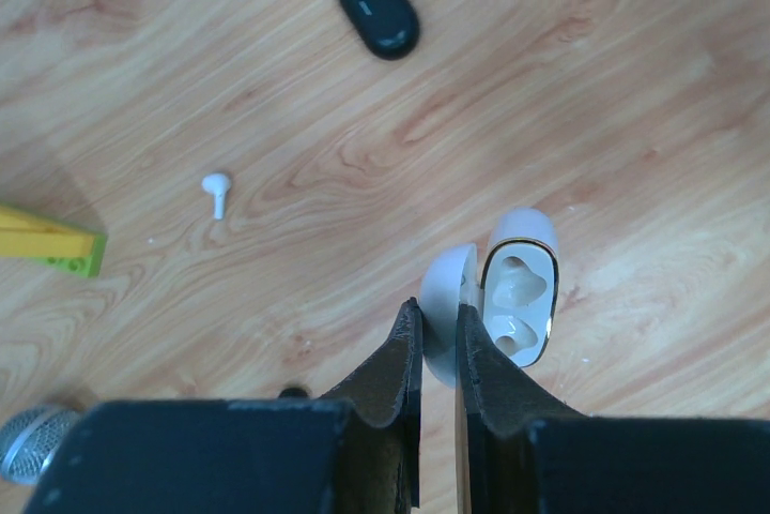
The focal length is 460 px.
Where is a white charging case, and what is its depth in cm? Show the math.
Location: (516, 295)
Edge pixels: (419, 303), (558, 290)
Apparent span = √((558 − 419)² + (303 − 290)²) = 140 px
Real span ≈ 4.2 cm
Depth = focal length × real span ÷ apparent span = 460 × 4.2 ÷ 140 = 13.8 cm
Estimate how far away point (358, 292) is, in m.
0.327
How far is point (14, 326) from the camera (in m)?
0.338
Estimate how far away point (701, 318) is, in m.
0.320
